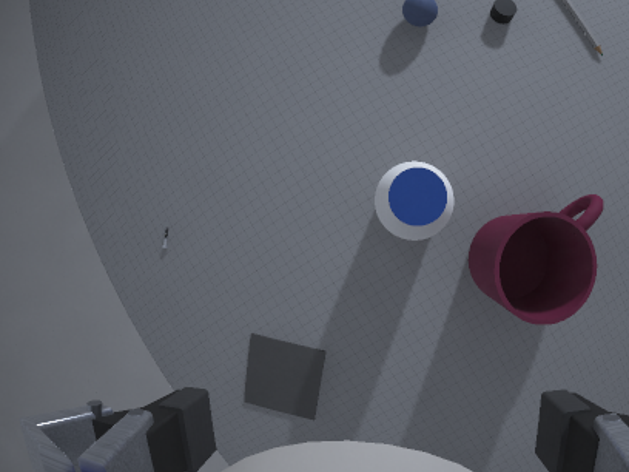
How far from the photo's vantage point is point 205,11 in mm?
317

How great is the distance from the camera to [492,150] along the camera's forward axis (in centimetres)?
27.0

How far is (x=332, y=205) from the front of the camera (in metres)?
0.295

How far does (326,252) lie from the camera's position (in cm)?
29.7

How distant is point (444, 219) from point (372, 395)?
0.165 meters

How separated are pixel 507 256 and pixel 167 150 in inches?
11.76

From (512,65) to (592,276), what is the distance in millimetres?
184

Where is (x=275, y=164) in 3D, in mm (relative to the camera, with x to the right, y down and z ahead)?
(-32, -57, 304)

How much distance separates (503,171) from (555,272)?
87 millimetres

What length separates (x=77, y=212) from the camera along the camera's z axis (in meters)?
1.218

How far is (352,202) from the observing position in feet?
0.959

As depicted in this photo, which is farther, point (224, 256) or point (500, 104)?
point (224, 256)

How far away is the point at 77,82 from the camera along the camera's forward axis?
349mm

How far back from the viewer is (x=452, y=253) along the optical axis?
0.278 meters

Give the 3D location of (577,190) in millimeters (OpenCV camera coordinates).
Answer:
(207, -41, 256)
